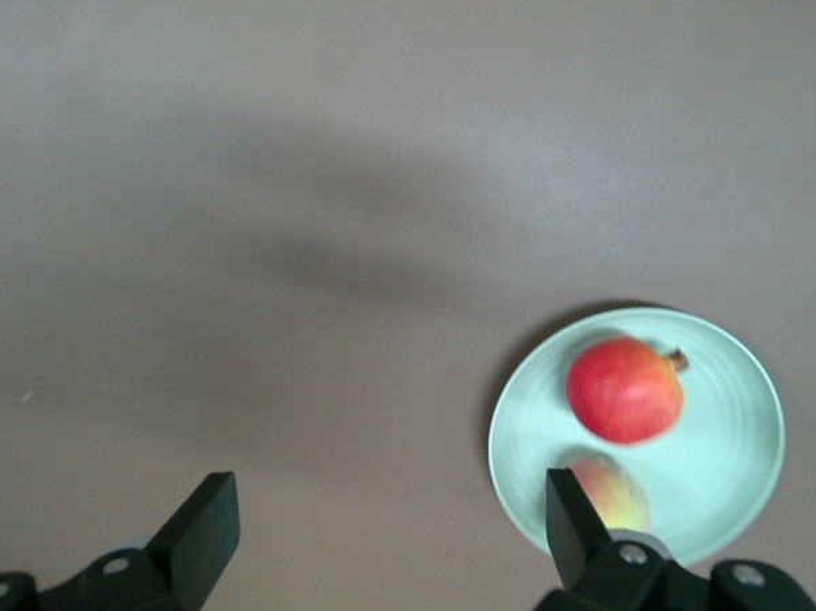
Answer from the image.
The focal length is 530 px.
How far must the end effector move forward until its tips are level with the red fruit at column 623, row 388? Answer in meters. Reply in plain English. Measured along the approach axis, the fingertips are short of the red fruit at column 623, row 388 by 0.186 m.
fingers to the pale green plate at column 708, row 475 how far
Answer in meters. Reply in plain English. The pale green plate sits 0.374 m from the gripper's fingertips.
How far is the red fruit at column 623, row 388 displaced sideways from the gripper fingers? Answer in meters. Reply in plain English. Measured left/right from the fingertips, the red fruit at column 623, row 388 sits 0.146 m right.
